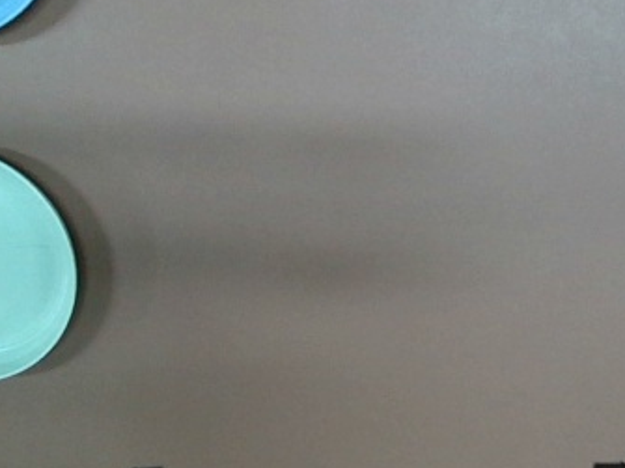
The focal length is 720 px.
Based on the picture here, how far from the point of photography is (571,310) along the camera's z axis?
0.56 meters

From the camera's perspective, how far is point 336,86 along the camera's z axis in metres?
0.55

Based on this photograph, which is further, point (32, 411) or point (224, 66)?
point (32, 411)

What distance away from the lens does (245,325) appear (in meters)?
0.61

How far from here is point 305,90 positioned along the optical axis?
0.56 metres

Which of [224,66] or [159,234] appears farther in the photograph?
[159,234]

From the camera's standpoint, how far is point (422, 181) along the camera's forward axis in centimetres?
55.8

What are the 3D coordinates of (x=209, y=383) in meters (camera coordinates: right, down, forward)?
(-0.084, 0.125, 0.634)

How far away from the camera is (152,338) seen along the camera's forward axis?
2.079 ft

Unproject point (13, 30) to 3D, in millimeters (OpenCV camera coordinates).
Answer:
(-227, -157, 592)

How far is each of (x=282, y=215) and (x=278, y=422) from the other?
0.18 metres

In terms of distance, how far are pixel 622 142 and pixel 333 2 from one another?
0.799ft

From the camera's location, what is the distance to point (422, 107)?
1.786ft

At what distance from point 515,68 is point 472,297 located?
0.605 ft

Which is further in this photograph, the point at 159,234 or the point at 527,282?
the point at 159,234

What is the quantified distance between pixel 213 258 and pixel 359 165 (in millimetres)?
143

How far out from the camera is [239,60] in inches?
22.20

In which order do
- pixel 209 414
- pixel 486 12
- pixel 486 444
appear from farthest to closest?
pixel 209 414, pixel 486 444, pixel 486 12

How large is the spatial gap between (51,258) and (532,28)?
1.382ft

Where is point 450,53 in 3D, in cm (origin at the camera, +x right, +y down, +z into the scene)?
(10.3, -13.6, 53.0)

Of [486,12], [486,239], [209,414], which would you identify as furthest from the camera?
[209,414]

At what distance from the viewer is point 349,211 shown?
575 mm
